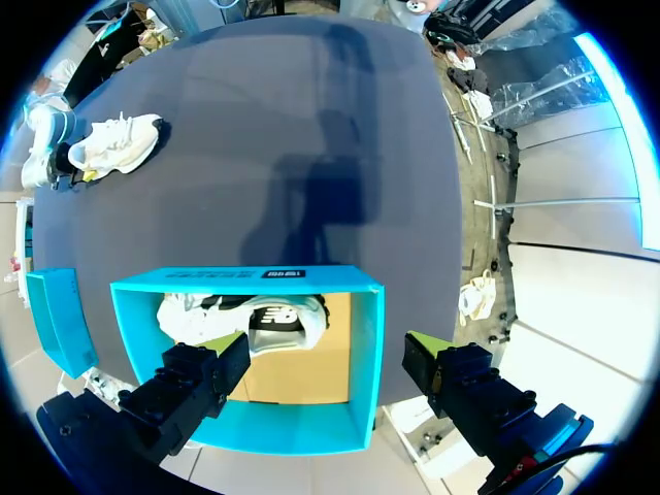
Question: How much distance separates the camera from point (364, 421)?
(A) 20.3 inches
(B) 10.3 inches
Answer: B

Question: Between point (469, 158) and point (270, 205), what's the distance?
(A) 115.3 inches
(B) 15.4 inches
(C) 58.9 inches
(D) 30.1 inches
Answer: C

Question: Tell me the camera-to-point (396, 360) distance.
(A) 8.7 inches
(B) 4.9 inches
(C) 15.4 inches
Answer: C

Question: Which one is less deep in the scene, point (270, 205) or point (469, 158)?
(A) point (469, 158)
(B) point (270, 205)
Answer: B

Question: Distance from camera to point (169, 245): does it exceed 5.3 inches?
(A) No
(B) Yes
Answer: B

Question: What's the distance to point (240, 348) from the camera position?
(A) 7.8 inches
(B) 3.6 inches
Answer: B

